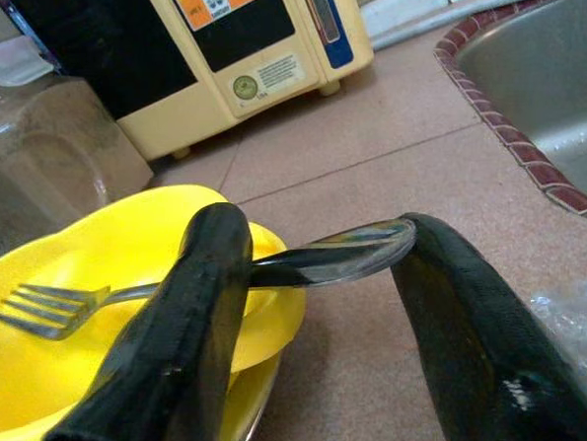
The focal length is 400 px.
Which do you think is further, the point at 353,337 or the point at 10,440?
the point at 353,337

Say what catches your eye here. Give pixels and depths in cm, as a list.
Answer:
- fork [51,306]: 17.8 cm

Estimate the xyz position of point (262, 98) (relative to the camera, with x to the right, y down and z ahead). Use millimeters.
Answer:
(-24, -98, 317)

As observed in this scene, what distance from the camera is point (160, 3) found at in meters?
0.280

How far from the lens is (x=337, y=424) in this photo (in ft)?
0.407

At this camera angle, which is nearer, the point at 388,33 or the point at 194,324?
the point at 194,324

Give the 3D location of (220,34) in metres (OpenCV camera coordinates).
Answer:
(-0.054, -0.137, 0.290)

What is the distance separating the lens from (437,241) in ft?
0.275

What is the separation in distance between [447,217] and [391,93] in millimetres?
160

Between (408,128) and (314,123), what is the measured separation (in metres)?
0.089

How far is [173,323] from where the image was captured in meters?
0.061

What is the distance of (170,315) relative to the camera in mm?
62

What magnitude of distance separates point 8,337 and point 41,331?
0.014 meters

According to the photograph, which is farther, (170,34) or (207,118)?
(207,118)

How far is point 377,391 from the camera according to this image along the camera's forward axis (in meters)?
0.127

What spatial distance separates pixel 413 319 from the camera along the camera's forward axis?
9.1cm

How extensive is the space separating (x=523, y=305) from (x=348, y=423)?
79 millimetres

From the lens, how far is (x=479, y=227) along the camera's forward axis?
0.532ft
